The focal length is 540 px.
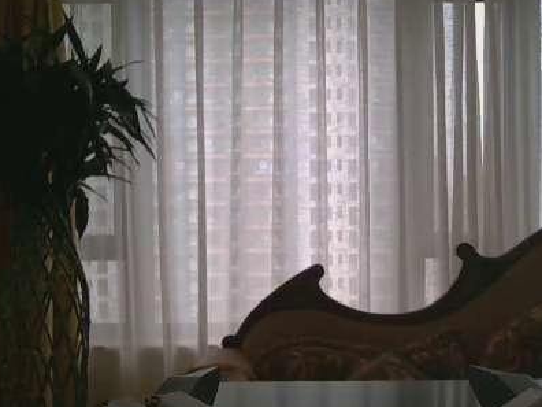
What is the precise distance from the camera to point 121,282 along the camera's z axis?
258.6cm

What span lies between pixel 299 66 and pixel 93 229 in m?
1.232

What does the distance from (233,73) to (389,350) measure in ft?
4.911

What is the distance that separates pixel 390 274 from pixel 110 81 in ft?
4.723

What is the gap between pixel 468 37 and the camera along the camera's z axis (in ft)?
8.356

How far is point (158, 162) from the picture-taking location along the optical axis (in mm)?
2587

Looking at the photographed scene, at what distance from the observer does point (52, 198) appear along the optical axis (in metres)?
1.863

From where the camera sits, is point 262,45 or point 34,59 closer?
point 34,59

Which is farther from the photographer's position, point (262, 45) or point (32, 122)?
point (262, 45)

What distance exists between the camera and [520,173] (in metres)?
2.497

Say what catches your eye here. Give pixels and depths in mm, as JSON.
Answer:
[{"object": "potted plant", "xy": [36, 262], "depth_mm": 1874}]

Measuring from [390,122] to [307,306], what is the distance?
105.9 cm

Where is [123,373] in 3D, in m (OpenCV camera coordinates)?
(-0.696, 0.806, 2.555)

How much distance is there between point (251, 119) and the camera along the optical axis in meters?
2.571

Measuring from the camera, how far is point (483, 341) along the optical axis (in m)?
1.691

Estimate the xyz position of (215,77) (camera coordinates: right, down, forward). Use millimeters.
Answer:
(-252, -578, 2596)

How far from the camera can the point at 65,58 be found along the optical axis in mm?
2522
